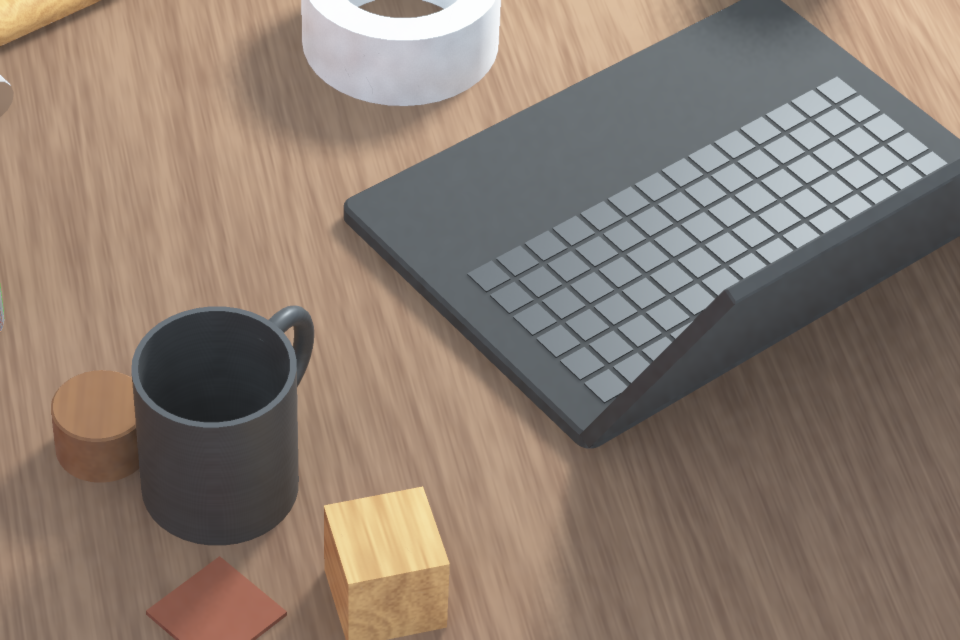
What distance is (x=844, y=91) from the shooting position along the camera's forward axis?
153.0 cm

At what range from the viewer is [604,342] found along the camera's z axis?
4.562 ft

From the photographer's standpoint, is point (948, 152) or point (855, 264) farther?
point (948, 152)

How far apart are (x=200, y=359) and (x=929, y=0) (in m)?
0.533

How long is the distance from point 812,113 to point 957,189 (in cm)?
24.1

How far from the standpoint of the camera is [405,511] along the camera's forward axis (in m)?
1.265

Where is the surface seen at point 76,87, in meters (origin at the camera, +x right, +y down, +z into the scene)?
(-0.225, -0.130, 1.529)

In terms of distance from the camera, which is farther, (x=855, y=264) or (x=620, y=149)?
(x=620, y=149)

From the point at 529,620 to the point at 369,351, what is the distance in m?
0.187

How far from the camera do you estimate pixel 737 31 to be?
1564mm

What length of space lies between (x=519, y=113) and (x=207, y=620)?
1.235 feet

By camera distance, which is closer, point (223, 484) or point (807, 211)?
point (223, 484)

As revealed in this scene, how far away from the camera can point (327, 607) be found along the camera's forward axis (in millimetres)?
1285

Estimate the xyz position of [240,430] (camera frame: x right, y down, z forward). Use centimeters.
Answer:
(-10.9, 5.0, 125.2)

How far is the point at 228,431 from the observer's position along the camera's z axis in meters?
1.249

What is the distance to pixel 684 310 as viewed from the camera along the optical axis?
1410 millimetres

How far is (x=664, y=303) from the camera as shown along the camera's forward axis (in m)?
1.411
